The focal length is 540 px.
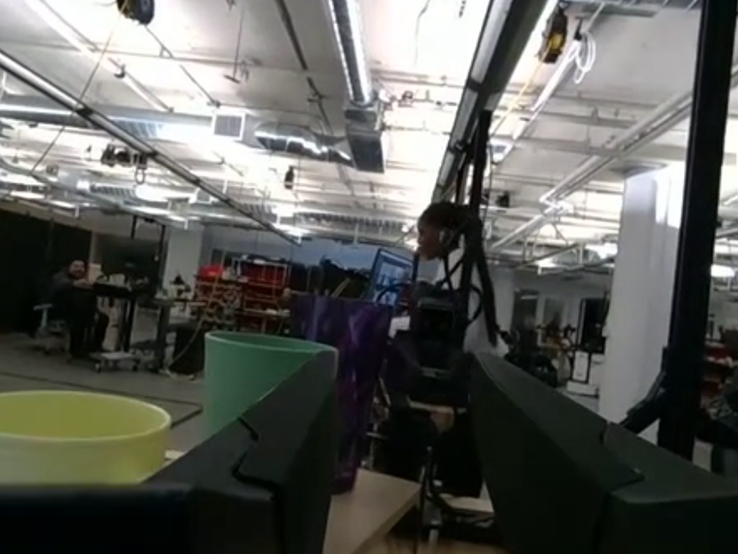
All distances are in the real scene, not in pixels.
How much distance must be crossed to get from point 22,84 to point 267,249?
8.801 ft

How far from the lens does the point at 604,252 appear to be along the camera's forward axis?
5104mm

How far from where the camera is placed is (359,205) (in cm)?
551.0

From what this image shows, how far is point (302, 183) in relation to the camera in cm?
556.6

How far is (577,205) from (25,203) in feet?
17.444

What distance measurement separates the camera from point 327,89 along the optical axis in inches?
177.01

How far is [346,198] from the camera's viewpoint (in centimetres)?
551.9

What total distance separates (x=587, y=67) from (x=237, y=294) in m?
3.760

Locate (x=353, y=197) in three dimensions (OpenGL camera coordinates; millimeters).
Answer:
(-161, 802, -5512)

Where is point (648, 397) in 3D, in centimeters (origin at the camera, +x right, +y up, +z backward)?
(39.1, -16.8, -75.8)

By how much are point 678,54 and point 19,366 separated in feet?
18.304

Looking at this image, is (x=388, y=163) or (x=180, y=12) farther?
(x=388, y=163)

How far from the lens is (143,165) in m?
5.558

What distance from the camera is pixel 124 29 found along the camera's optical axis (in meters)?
3.937

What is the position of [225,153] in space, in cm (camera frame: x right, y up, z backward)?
(-146.3, 125.7, -555.1)

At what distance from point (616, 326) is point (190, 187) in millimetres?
4241

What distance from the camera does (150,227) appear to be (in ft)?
18.823

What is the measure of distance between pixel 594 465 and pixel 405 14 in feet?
11.636

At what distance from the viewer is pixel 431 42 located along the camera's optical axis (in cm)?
349.0

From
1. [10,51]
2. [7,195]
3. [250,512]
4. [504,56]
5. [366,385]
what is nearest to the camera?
[250,512]

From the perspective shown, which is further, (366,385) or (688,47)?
(688,47)

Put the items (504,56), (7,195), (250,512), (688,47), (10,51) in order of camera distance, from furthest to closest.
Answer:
(7,195) > (10,51) > (688,47) > (504,56) > (250,512)
